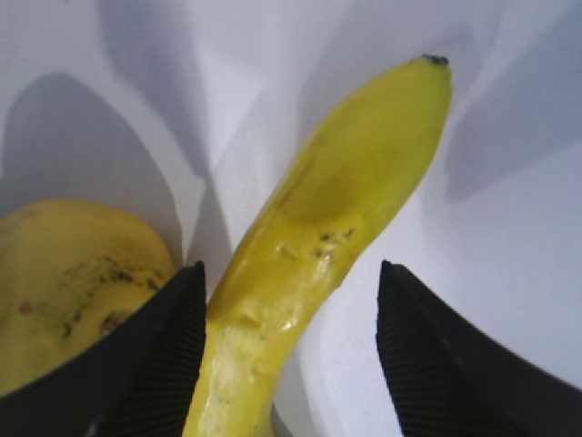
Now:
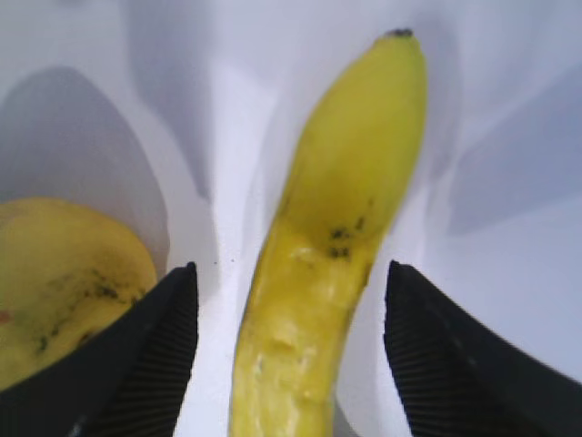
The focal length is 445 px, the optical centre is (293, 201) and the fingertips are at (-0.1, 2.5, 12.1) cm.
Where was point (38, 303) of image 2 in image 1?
[57, 292]
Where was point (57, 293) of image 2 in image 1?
[74, 282]
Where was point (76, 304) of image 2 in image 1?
[94, 290]
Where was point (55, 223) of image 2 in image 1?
[65, 220]
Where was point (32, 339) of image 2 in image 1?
[56, 325]
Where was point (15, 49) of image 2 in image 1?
[14, 63]
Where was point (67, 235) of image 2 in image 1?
[78, 229]
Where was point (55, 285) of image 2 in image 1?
[70, 274]
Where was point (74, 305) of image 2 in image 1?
[91, 291]
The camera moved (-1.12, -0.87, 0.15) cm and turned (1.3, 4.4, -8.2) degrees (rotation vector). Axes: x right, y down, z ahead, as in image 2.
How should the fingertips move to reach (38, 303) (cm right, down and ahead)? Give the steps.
Same point in image 1: (57, 292)
Lens distortion: small
Corrected for the turn = (57, 292) rotated by (-1.3, -4.4, 8.2) degrees = (-2, 268)
Parallax in x = -2 - 38 = -40 px
Pixels from centre = -2 - 293 = -295 px
Depth = (focal length · move right - pixels from centre · move ahead) / parallax = (445 · (-1.12) - (-295) · 0.15) / (-40) = (-498.4 - (-44.25)) / (-40) = -454.15 / (-40) = 11.4 cm
Right of the camera = (x - centre x) · depth / focal length = (38 - 293) · 11.4 / 445 = -6.5 cm
Down from the camera = (y - centre y) · depth / focal length = (303 - 201) · 11.4 / 445 = 2.6 cm
From the fingertips = (right, down, depth) - fingertips = (-6.5, 2.6, 11.4) - (-0.1, 2.5, 12.1) = (-6.4, 0.1, -0.7) cm
Would the fingertips close on that exact spot? no
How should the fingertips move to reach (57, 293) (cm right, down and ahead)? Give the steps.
Same point in image 1: (74, 282)
Lens distortion: small
Corrected for the turn = (74, 282) rotated by (-1.3, -4.4, 8.2) degrees = (18, 260)
Parallax in x = 18 - 57 = -39 px
Pixels from centre = 18 - 293 = -275 px
Depth = (focal length · move right - pixels from centre · move ahead) / parallax = (445 · (-1.12) - (-275) · 0.15) / (-39) = (-498.4 - (-41.25)) / (-39) = -457.15 / (-39) = 11.7 cm
Right of the camera = (x - centre x) · depth / focal length = (57 - 293) · 11.7 / 445 = -6.2 cm
Down from the camera = (y - centre y) · depth / focal length = (293 - 201) · 11.7 / 445 = 2.4 cm
From the fingertips = (right, down, depth) - fingertips = (-6.2, 2.4, 11.7) - (-0.1, 2.5, 12.1) = (-6.1, -0.1, -0.4) cm
Would the fingertips close on that exact spot? no
